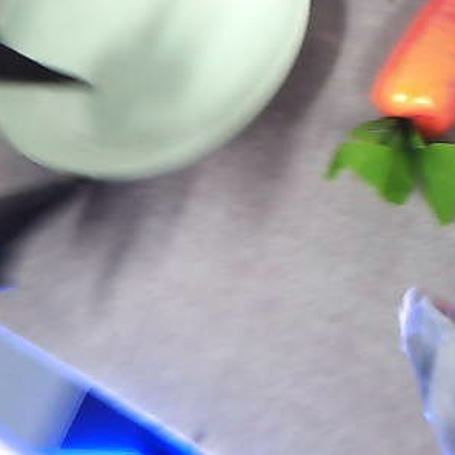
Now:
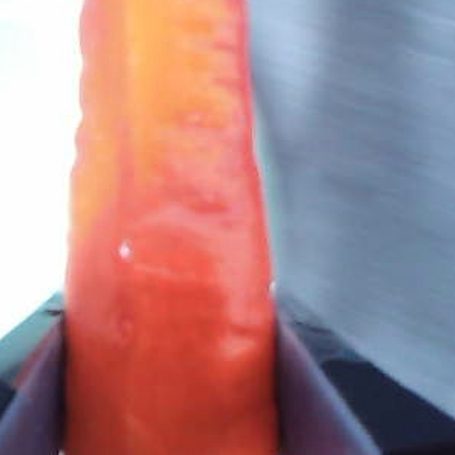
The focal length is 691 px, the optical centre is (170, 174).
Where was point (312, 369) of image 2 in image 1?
on the gripper
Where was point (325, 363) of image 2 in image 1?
on the gripper
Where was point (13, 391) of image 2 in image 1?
on the gripper
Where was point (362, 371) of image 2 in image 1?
on the gripper
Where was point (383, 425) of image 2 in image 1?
on the gripper
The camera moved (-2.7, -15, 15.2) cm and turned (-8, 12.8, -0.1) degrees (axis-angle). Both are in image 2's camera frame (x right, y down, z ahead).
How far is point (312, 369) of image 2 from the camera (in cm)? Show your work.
Match in image 1: it moves with the camera, so can't triangulate
Depth by eye ≈ 9.6 cm
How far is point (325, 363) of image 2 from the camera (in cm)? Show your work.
Match in image 1: it moves with the camera, so can't triangulate
Depth by eye ≈ 9.8 cm
